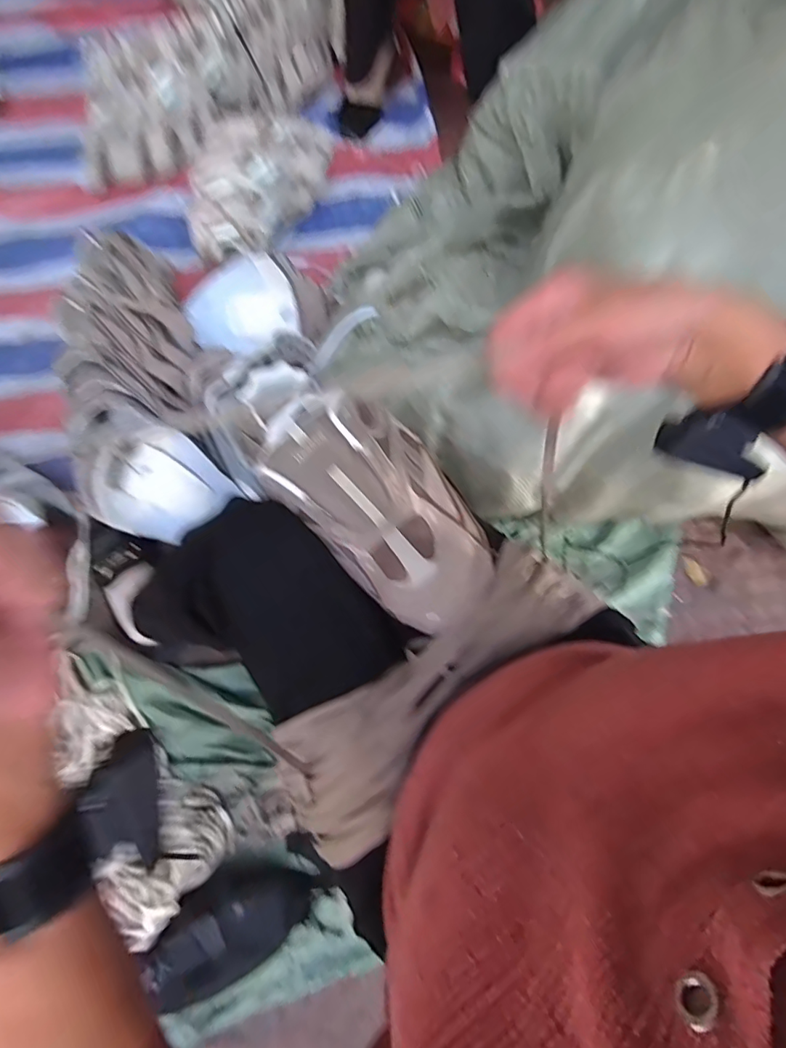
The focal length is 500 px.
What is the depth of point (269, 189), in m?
0.84
